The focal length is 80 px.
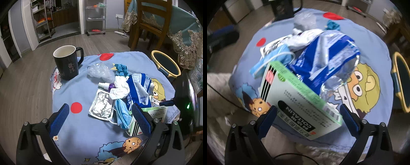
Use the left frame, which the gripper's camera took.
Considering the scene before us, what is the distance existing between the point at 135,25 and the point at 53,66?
104.1 centimetres

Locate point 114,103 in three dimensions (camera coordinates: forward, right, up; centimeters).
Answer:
(23.0, 4.2, -6.2)

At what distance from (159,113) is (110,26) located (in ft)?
5.751

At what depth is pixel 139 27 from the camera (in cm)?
61.9

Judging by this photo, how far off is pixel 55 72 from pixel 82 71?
0.140m

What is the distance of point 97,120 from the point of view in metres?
0.202

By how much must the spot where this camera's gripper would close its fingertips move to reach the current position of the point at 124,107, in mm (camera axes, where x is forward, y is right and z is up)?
(52, 61, -26)

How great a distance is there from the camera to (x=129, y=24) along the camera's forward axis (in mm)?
706

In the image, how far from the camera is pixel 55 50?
0.734 ft

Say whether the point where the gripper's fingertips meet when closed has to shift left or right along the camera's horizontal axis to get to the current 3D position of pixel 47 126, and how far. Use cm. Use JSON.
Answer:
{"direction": "left", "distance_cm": 5.4}

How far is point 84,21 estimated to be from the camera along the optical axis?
1096mm

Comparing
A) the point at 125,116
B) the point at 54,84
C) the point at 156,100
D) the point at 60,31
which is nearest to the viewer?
the point at 125,116

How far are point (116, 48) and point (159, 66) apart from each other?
70.8 centimetres

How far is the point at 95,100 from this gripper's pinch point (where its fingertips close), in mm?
106

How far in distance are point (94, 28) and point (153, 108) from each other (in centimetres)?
157.4

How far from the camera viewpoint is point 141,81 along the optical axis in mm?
222

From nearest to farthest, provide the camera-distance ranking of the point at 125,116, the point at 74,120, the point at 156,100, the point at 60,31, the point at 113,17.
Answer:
the point at 125,116
the point at 74,120
the point at 156,100
the point at 113,17
the point at 60,31

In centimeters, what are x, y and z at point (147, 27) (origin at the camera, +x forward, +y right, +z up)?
(52.4, 46.1, 54.6)

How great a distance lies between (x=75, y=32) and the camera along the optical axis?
1.391m

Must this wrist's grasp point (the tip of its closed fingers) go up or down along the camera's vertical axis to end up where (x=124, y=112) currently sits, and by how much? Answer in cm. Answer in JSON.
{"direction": "down", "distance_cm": 3.5}

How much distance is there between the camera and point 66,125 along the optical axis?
0.184 m

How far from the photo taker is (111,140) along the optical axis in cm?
16.6

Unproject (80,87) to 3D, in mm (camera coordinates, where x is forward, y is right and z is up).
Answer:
(270, -69, -14)

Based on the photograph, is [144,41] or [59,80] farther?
[144,41]

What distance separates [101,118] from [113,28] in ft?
5.774

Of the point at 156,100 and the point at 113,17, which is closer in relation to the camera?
the point at 156,100

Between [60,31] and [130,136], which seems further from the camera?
[60,31]
